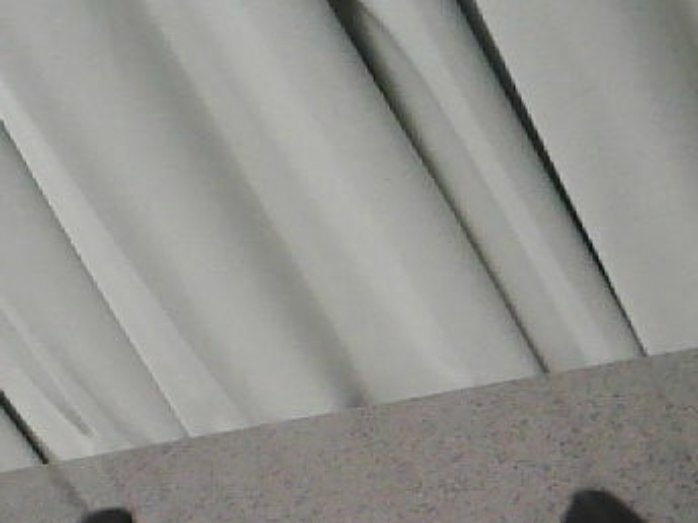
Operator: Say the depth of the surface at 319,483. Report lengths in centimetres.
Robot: ~71.6 cm
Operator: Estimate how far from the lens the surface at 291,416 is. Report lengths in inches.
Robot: ~32.8 in
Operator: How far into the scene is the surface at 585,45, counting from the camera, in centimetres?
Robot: ~56.2 cm
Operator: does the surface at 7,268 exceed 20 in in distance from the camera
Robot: yes
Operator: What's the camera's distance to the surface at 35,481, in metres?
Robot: ~1.019 m
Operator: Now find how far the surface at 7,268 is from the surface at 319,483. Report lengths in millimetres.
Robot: ~356 mm
